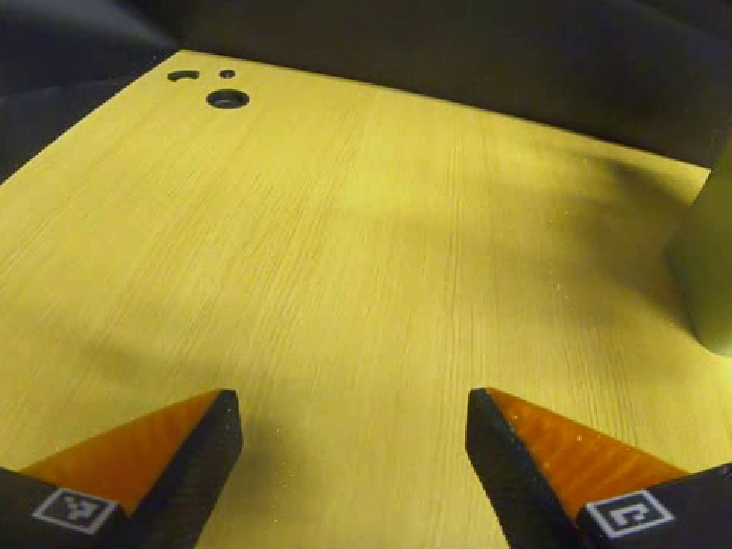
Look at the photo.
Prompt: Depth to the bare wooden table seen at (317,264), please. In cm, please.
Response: 39.5 cm

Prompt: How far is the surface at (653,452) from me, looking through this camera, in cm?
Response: 30.3 cm

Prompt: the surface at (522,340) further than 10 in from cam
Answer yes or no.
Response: Yes

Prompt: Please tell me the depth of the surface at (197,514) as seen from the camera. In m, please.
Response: 0.110 m

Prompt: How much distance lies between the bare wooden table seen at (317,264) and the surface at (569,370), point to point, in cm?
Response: 22.6 cm

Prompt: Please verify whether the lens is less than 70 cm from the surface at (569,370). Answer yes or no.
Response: Yes

